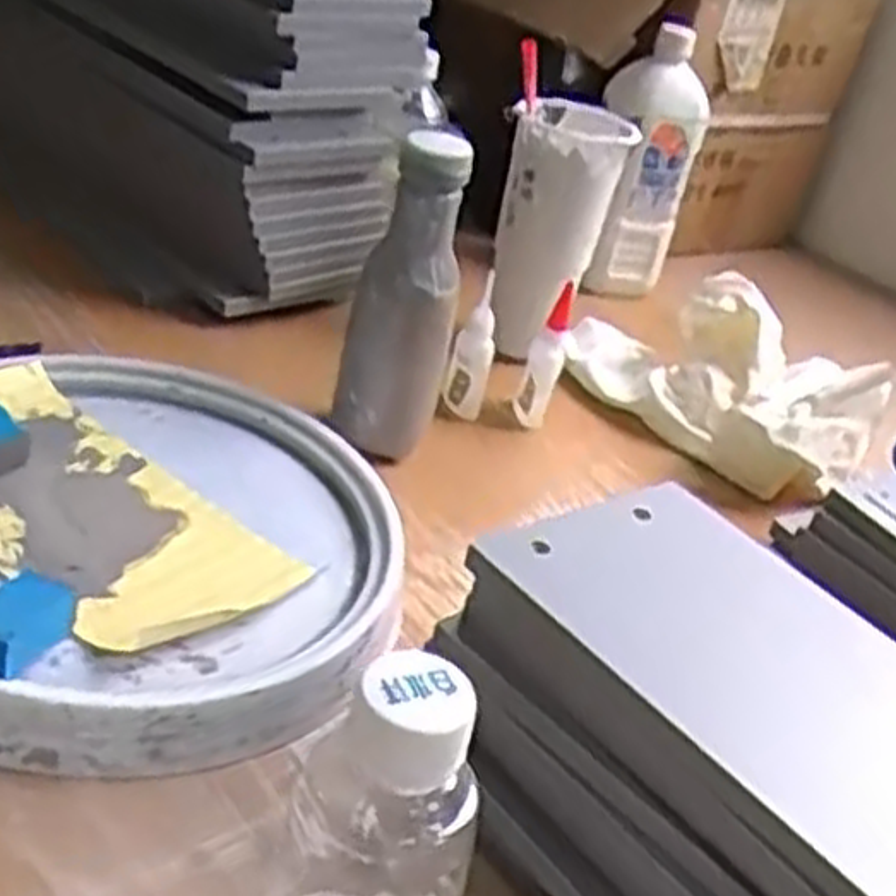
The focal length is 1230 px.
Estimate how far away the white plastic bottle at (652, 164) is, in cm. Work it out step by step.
Edges: (665, 21), (637, 296)
Actual size ≈ 23.3 cm
Apparent size = √((665 - 637)² + (296 - 21)²) = 276 px
Distance from the camera = focal length × actual size / apparent size = 1230 × 23.3 / 276 = 103.8 cm
